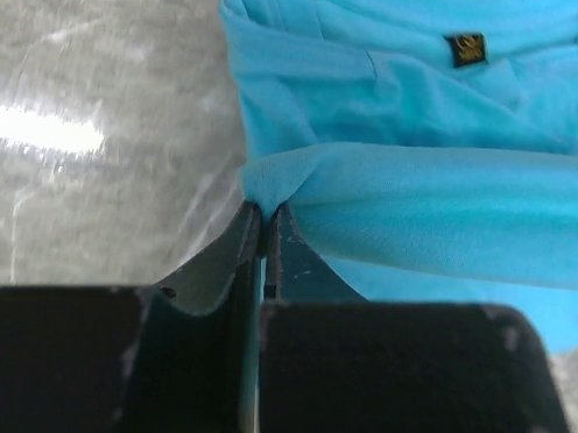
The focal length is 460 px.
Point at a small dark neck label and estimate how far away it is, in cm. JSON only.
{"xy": [469, 45], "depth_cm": 21.8}
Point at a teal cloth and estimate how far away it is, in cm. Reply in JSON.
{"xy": [441, 182], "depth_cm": 14.8}
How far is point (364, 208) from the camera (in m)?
0.150
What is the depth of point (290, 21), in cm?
19.4
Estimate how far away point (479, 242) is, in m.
0.155
